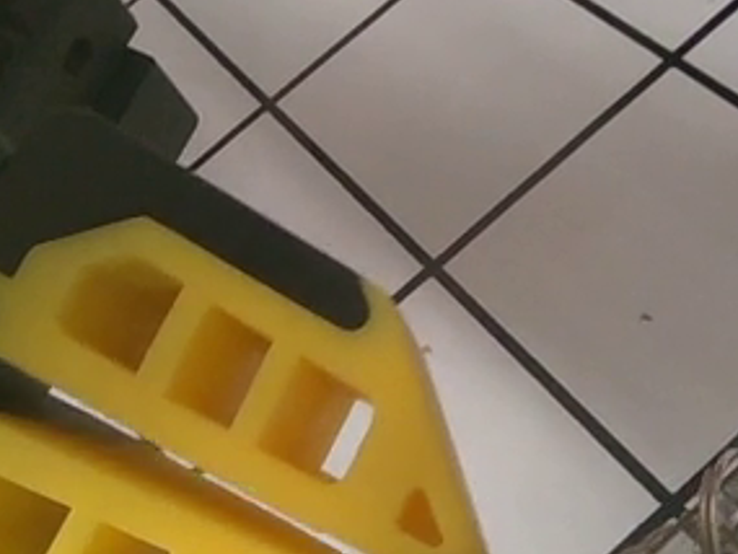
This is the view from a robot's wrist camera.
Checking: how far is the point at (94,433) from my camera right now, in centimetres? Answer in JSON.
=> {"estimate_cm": 11.1}
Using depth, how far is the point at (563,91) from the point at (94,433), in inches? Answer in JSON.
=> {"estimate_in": 9.7}
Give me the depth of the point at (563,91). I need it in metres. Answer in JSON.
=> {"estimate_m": 0.326}
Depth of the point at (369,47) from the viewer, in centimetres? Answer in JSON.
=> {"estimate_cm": 36.5}
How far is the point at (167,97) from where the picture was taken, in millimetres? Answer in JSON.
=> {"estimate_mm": 160}
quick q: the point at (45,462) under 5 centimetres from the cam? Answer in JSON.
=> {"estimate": false}
